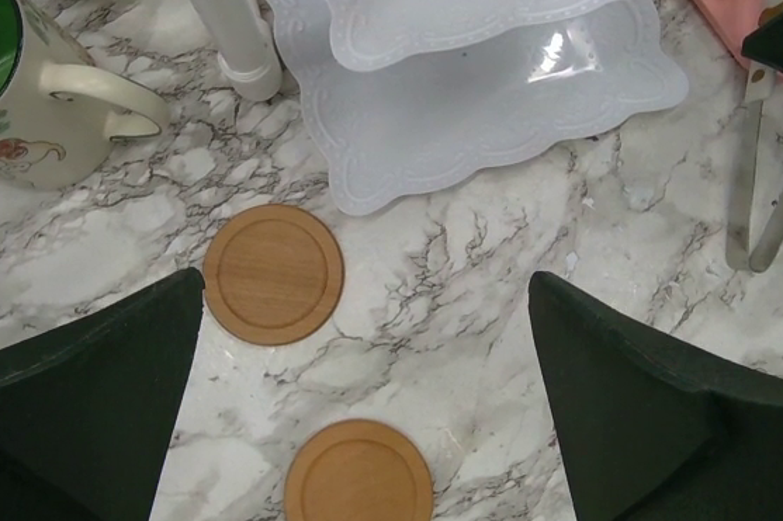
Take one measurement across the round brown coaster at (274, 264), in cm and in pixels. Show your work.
Real span: about 8.9 cm
Edges: (274, 205), (274, 344)
Span in pixels = 344 - 205 = 139 px
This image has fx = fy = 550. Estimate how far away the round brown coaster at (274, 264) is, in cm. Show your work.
Distance = focal length * real span / span in pixels = 550 * 8.9 / 139 = 35.2 cm
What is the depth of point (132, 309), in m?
0.11
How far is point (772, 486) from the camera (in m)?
0.06
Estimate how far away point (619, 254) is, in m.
0.36
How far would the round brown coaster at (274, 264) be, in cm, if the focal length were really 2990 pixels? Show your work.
Distance = focal length * real span / span in pixels = 2990 * 8.9 / 139 = 191.4 cm
